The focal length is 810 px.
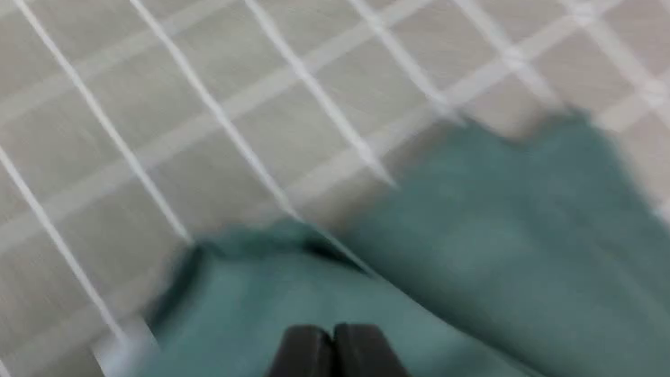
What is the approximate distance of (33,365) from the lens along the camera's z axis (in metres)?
0.300

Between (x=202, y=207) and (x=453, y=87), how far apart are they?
122 mm

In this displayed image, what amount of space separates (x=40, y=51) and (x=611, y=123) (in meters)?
0.248

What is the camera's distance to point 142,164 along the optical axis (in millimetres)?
330

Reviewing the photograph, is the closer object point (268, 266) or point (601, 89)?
point (268, 266)

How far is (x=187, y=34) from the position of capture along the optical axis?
13.86 inches

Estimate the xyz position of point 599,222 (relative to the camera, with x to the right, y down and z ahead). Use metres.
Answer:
(0.108, 0.014, 0.341)

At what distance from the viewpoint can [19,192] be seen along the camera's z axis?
320mm

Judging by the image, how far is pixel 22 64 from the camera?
338 mm

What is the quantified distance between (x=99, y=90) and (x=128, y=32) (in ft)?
0.098

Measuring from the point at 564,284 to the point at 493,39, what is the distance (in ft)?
0.375

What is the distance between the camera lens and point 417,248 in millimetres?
329

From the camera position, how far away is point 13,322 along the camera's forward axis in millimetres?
304

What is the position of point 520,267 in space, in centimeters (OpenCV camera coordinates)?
(7.4, 3.2, 33.1)

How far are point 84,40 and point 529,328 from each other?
0.719 ft

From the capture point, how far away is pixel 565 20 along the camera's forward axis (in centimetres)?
37.7

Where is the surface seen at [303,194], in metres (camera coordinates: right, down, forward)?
(-0.013, 0.003, 0.335)

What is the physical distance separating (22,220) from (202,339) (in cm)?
8.7

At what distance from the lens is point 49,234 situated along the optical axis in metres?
0.316

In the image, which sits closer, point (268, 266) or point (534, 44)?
point (268, 266)
